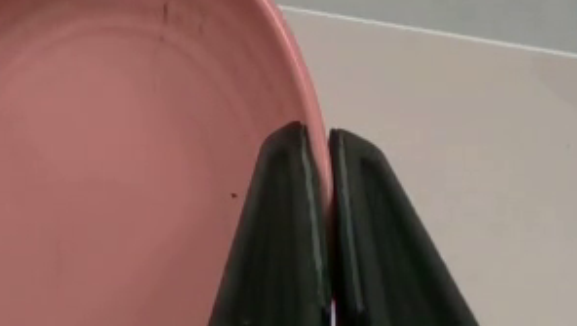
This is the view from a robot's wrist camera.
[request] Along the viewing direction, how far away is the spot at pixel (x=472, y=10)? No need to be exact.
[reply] 805mm
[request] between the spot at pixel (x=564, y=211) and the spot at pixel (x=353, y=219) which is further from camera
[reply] the spot at pixel (x=564, y=211)
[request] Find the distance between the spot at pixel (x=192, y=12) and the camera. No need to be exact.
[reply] 154mm
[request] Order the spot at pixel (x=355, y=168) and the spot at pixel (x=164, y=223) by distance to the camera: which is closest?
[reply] the spot at pixel (x=355, y=168)
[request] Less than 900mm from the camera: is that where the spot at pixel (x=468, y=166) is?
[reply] yes
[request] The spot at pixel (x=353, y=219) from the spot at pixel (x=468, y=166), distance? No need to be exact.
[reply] 573mm
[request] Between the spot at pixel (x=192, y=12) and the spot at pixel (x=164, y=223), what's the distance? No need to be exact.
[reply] 52mm
